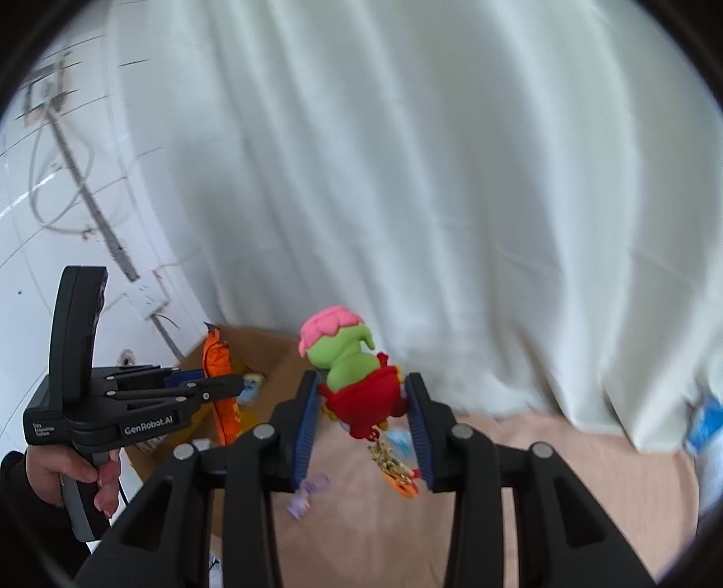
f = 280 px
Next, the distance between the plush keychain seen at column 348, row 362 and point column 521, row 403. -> ~0.416 metres.
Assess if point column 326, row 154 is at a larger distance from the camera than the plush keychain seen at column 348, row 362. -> Yes.
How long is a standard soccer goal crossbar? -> About 7.3 metres (24 feet)
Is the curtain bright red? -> No, the curtain is a pale whitish colour.
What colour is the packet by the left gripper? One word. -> Orange
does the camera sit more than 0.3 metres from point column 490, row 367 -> Yes.
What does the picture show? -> A black gripper holds a colourful toy keychain above a tan surface in front of a pale curtain, while a hand at the left holds another gripper device with an orange packet near a cardboard box.
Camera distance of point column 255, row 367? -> ~0.566 metres.
